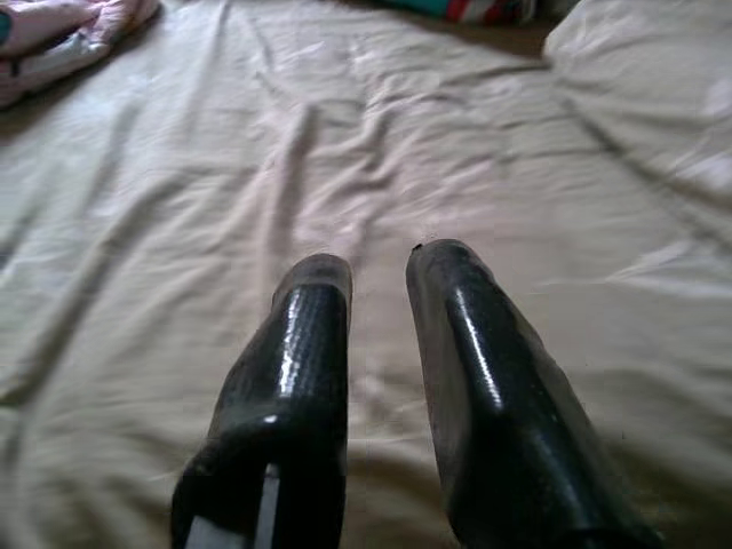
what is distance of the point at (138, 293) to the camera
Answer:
The z-distance from the camera to the point at (138, 293) is 0.370 meters.
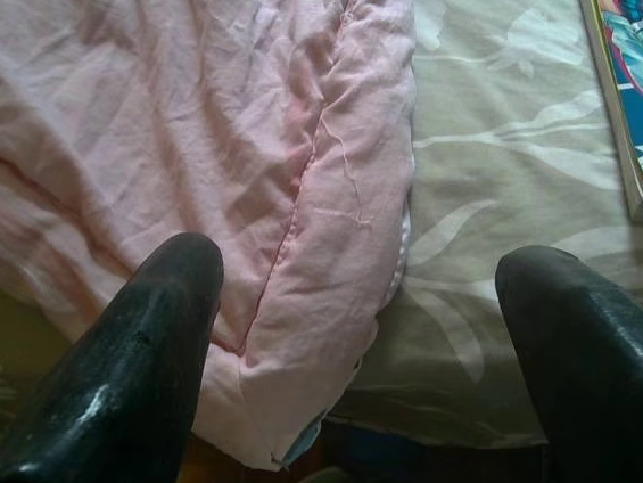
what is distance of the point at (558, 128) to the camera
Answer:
The z-distance from the camera to the point at (558, 128) is 0.235 meters.
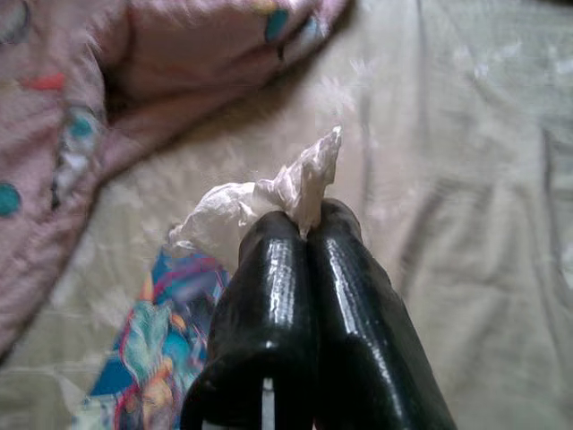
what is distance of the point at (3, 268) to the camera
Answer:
The z-distance from the camera to the point at (3, 268) is 0.363 meters.
